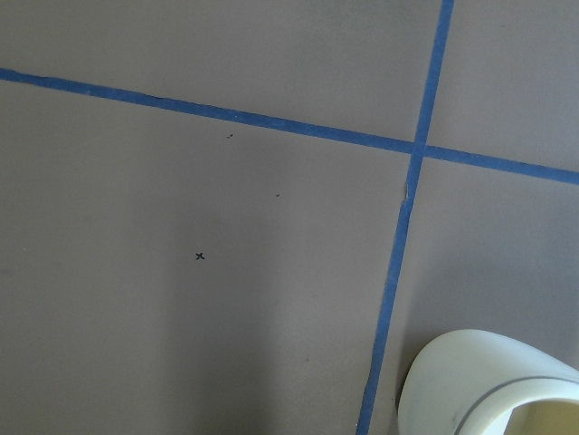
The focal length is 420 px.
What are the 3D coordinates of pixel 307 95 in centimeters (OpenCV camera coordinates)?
(1.4, -10.3, 35.8)

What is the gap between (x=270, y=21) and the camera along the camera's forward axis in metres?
0.36

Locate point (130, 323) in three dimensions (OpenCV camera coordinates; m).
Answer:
(-0.141, 0.094, 0.368)

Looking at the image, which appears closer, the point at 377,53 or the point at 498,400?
the point at 498,400

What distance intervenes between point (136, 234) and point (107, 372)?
4.95 inches

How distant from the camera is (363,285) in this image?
0.36 metres

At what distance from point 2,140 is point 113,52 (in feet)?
0.41

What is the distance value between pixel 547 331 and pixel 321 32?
32.0 cm

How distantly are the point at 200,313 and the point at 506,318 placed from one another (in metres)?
0.26

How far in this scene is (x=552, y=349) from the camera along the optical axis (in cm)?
35.8

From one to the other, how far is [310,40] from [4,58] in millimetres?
269

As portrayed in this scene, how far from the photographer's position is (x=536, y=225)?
1.167 feet

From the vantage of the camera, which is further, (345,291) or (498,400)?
(345,291)

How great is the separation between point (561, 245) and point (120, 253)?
1.245 ft

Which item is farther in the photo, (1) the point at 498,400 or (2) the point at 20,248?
(2) the point at 20,248

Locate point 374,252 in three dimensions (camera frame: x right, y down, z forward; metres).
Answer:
(0.072, 0.031, 0.360)

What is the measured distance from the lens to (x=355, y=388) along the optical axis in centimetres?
36.4

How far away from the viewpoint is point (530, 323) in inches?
14.10

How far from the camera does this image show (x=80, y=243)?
14.45 inches

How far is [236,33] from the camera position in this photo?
14.10 inches

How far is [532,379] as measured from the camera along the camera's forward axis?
232mm
